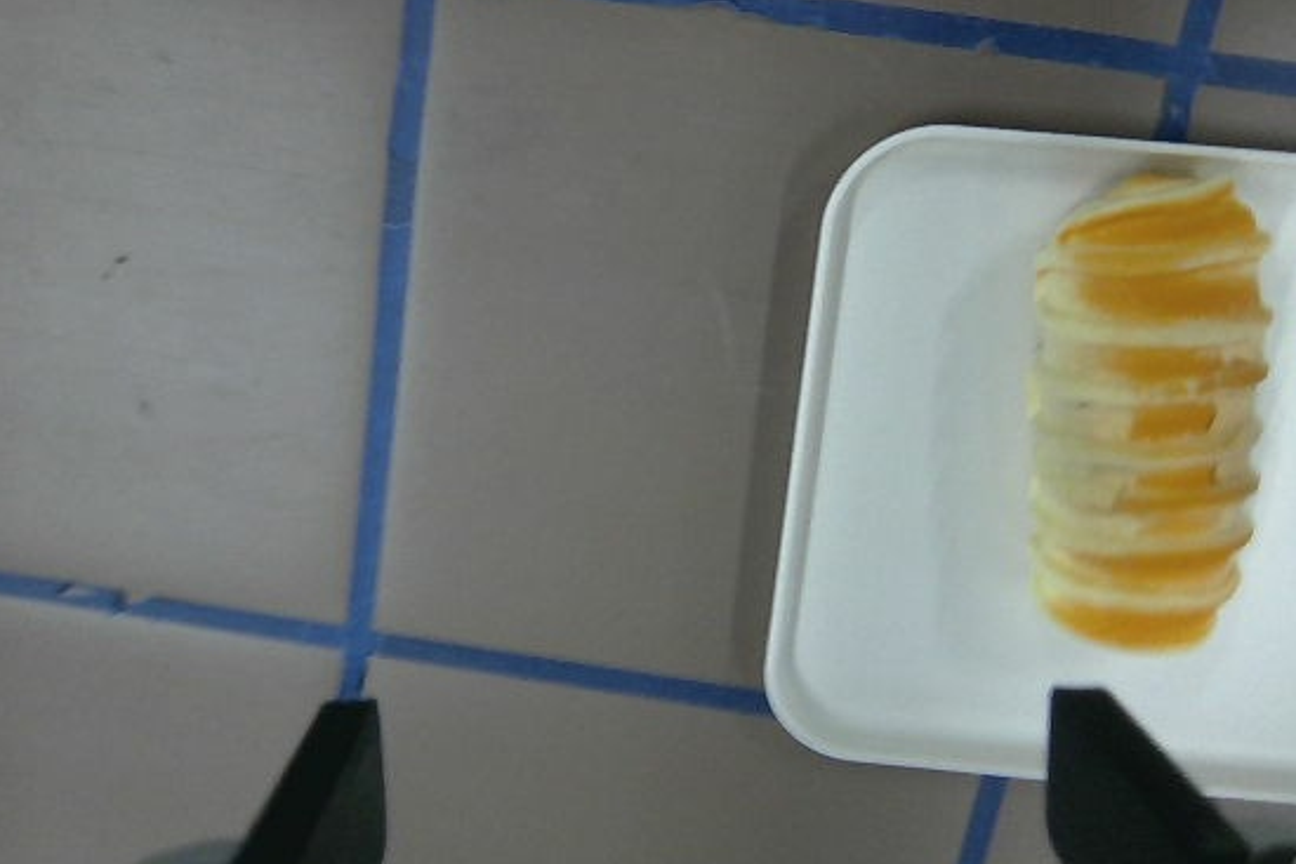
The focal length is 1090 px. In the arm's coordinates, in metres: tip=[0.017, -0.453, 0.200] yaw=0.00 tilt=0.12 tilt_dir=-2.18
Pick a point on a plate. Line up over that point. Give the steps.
Plate: at (917, 655)
Spot straight below the gripper: (708, 373)
Gap right in the image ≈ 0.073 m
Gap up in the image ≈ -0.105 m
Image right, in the arm's axes = (cos(yaw), sin(yaw)) = (cos(0.00), sin(0.00)) = (1.000, 0.000)
Image up, in the arm's axes = (-sin(yaw), cos(yaw)) = (0.000, 1.000)
Move = gap right × image right + gap up × image up = 0.073 × (1.000, 0.000) + (-0.105) × (0.000, 1.000) = (0.073, -0.105) m
New position = tip + move = (0.017, -0.453) + (0.073, -0.105) = (0.090, -0.558) m
Length of the move = √(0.073² + (-0.105)²) = 0.128 m
Lined up to begin with (within 0.02 m)? 0.128 ≥ 0.02, so no
